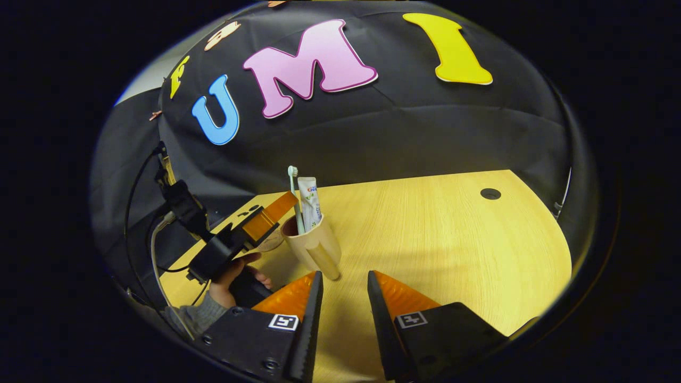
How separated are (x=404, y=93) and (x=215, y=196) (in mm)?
1068

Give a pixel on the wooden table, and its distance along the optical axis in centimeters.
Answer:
(452, 239), 22.2 centimeters

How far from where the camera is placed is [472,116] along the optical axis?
0.28 metres

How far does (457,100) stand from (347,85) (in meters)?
0.27

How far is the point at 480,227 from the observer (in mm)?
211

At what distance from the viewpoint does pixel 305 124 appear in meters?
0.45

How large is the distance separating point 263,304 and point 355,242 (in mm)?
234

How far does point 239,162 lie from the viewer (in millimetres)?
636

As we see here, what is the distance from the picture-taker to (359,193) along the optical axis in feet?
1.59

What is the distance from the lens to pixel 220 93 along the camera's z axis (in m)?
0.41

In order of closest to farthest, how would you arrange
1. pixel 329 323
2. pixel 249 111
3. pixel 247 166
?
pixel 329 323 → pixel 249 111 → pixel 247 166

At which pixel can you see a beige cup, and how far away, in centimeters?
(315, 246), 19.9 centimeters

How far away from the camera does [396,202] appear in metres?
0.38

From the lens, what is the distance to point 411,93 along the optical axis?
0.993ft

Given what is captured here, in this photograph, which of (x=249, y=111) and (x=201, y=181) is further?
(x=201, y=181)

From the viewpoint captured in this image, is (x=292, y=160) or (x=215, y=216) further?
(x=215, y=216)

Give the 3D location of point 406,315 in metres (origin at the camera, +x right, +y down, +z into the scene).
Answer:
(0.036, 0.074, 0.066)

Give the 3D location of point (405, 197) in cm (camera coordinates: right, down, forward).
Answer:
(15.3, 0.4, 38.5)

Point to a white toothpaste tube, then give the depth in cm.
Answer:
(309, 202), 23.9 cm

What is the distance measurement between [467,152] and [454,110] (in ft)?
0.44
